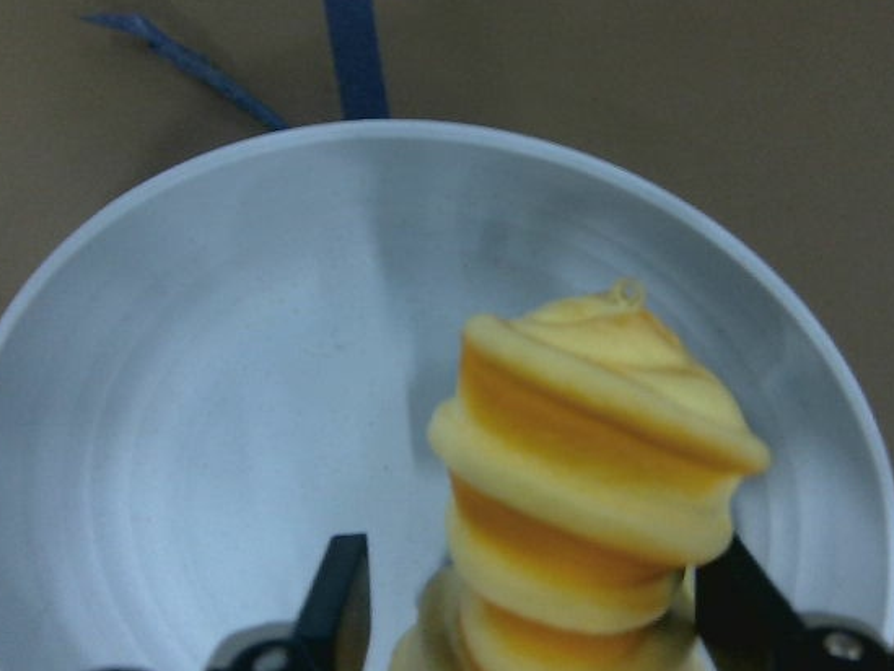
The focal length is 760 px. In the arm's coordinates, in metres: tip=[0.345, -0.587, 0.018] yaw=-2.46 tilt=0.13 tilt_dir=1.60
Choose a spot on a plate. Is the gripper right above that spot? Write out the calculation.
Plate: pixel (204, 391)
Spot straight below the gripper: (530, 567)
Offset right in the image ≈ -0.075 m
Offset up in the image ≈ 0.033 m
Image right, in the arm's axes = (cos(yaw), sin(yaw)) = (cos(-2.46), sin(-2.46)) = (-0.777, -0.630)
Image up, in the arm's axes = (-sin(yaw), cos(yaw)) = (0.630, -0.777)
Move = offset right × image right + offset up × image up = -0.075 × (-0.777, -0.630) + 0.033 × (0.630, -0.777) = (0.079, 0.022) m
Target = tip + move = (0.345, -0.587) + (0.079, 0.022) = (0.424, -0.565) m
Length of the move = √(0.079² + 0.022²) = 0.082 m
Lined up (within 0.02 m)? 0.082 ≥ 0.02, so no
